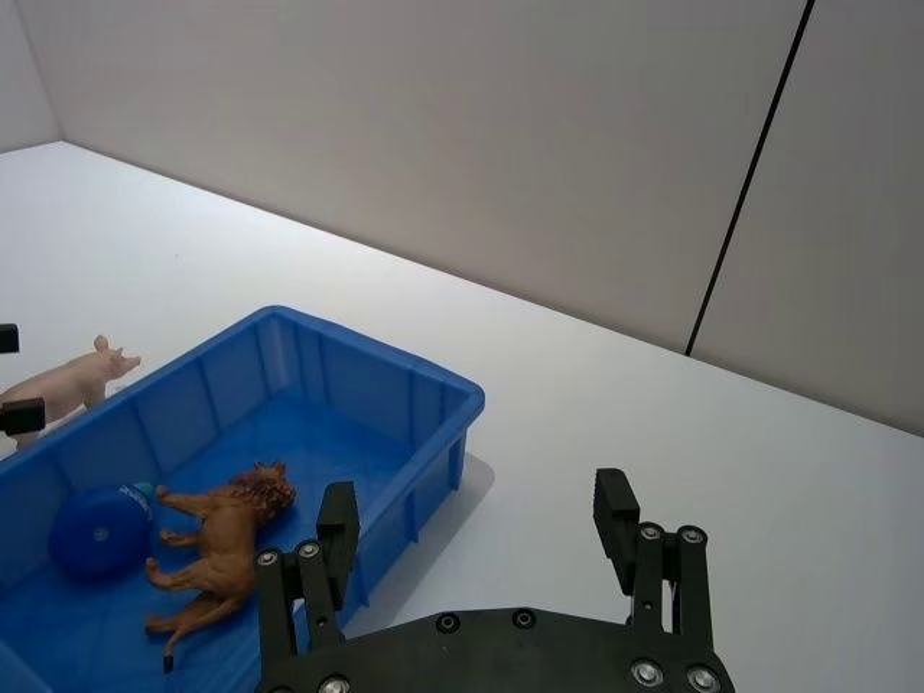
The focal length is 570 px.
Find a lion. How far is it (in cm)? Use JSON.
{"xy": [241, 506], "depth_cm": 31.2}
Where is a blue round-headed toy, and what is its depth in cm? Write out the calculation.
Location: (101, 533)
Edge pixels: (101, 487), (101, 578)
Size in pixels = 578 - 487 = 91 px
Actual size ≈ 4.7 cm
Depth = focal length * actual size / size in pixels = 570 * 4.7 / 91 = 29.4 cm
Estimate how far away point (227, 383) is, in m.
0.376
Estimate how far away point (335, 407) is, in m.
0.411
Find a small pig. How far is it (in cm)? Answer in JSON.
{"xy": [75, 383], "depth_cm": 37.0}
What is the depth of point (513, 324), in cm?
52.5
